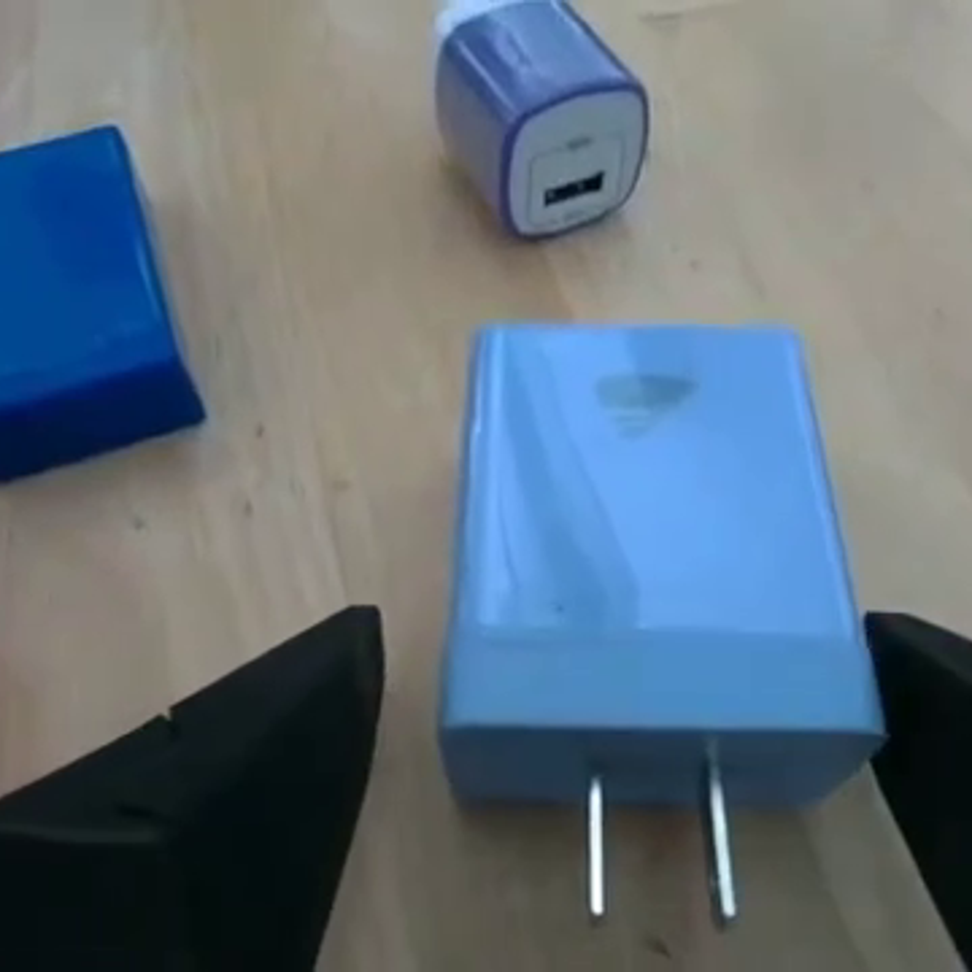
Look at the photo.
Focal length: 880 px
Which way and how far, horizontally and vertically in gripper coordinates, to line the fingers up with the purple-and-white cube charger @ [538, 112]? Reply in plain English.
Shift 9 mm to the left and 63 mm up.

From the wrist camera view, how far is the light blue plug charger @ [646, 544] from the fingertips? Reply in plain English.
Something like 19 mm.

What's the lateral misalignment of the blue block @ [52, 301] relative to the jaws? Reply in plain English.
About 82 mm to the left, I think.

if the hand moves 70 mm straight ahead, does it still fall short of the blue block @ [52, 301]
no

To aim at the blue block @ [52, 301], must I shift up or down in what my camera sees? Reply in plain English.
Up, in the image.

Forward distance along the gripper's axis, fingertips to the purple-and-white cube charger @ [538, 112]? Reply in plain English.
58 mm ahead.

